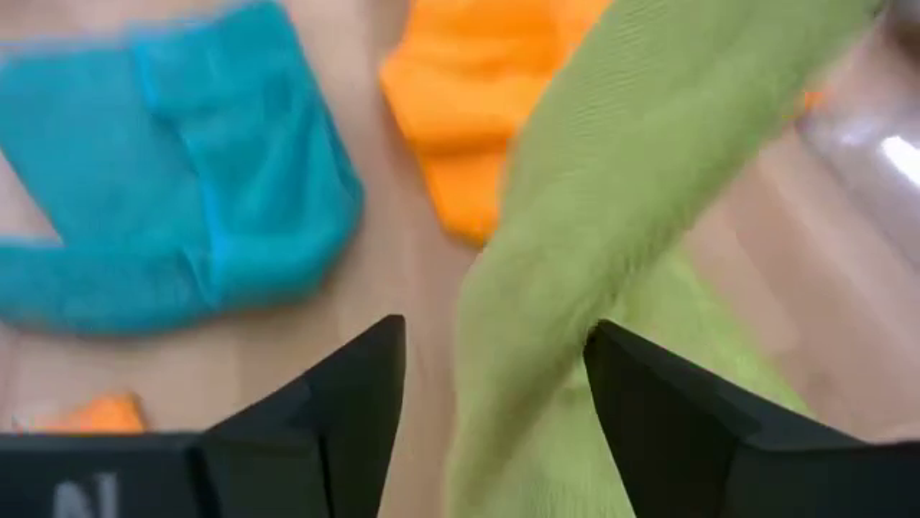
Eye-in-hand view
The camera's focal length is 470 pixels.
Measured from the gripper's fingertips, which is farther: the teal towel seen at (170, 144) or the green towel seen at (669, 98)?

The teal towel.

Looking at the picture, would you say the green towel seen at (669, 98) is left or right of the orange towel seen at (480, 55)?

Right.

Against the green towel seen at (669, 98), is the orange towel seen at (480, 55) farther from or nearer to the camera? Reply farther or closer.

Farther.

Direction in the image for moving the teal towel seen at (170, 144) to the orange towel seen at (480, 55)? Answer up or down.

Up.

